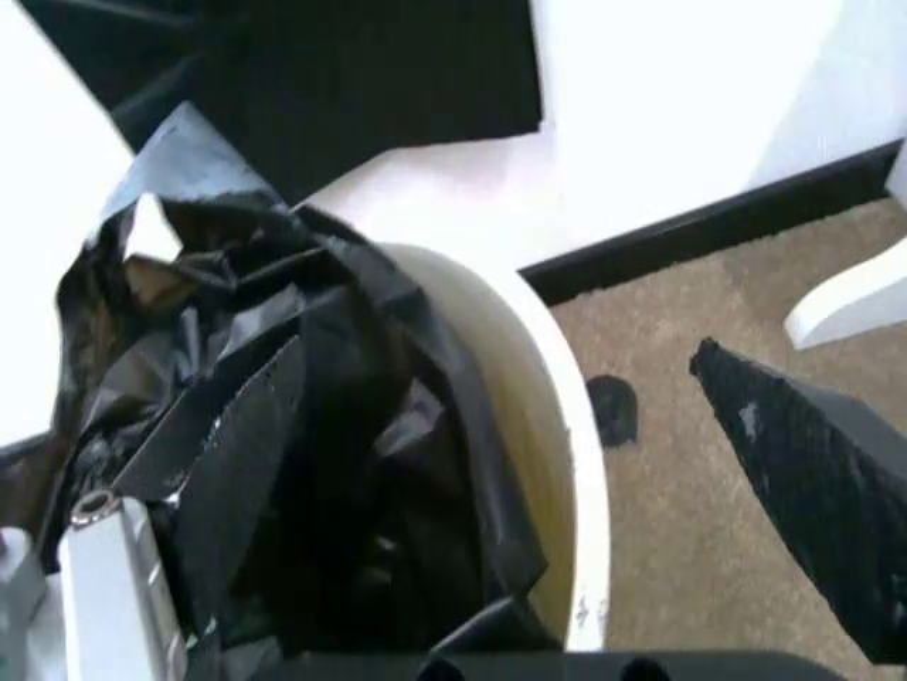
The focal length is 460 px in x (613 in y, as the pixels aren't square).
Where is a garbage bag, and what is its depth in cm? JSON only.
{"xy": [316, 85], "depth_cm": 34.1}
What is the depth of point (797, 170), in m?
0.461
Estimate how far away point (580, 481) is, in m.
0.163
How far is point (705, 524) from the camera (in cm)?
39.7
